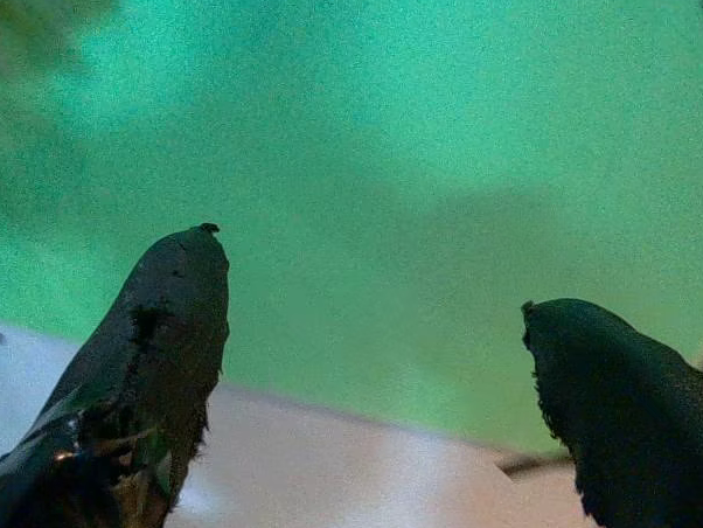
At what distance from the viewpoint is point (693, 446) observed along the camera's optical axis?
5.9 centimetres

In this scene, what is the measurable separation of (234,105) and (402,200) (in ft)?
0.336

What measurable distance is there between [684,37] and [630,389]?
184 millimetres

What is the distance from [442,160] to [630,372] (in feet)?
0.588

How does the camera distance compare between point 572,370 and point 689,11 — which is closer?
point 572,370

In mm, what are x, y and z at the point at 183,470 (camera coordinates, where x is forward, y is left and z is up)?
(67, 24, -29)

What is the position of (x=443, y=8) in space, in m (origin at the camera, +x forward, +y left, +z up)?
(0.204, -0.040, 0.110)

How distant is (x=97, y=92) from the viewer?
0.871 ft

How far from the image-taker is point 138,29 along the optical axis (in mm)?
242

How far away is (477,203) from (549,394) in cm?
16.6

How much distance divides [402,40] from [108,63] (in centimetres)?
16.2

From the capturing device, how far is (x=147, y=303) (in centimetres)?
6.9

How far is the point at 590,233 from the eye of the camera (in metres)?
0.236

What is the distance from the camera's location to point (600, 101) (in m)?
0.206

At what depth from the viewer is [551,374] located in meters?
0.088

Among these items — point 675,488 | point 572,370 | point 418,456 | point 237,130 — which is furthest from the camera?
point 418,456

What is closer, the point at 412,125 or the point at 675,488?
the point at 675,488

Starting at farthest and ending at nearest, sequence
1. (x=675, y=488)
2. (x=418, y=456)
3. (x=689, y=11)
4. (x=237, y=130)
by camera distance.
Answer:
(x=418, y=456) → (x=237, y=130) → (x=689, y=11) → (x=675, y=488)

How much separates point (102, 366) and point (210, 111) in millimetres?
221

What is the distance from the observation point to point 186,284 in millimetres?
75

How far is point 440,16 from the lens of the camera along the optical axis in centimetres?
20.6

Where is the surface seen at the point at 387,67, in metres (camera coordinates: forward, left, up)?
(0.221, -0.017, 0.092)

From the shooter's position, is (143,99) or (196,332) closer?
(196,332)
